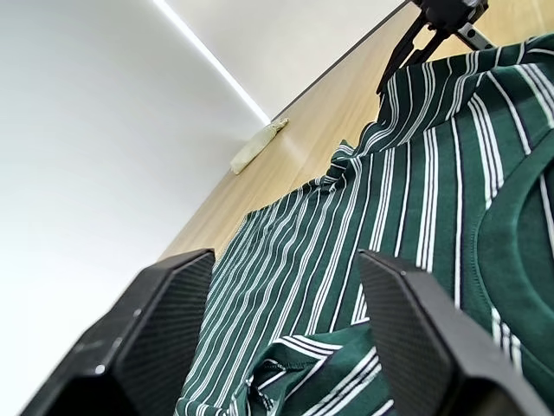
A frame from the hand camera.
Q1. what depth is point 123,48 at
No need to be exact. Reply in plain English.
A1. The camera is separated from point 123,48 by 77 centimetres.

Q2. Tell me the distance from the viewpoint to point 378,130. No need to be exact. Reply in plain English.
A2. Judging by eye, point 378,130 is 30 centimetres from the camera.

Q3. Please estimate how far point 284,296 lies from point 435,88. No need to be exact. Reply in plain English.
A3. Point 435,88 lies at a distance from point 284,296 of about 24 centimetres.

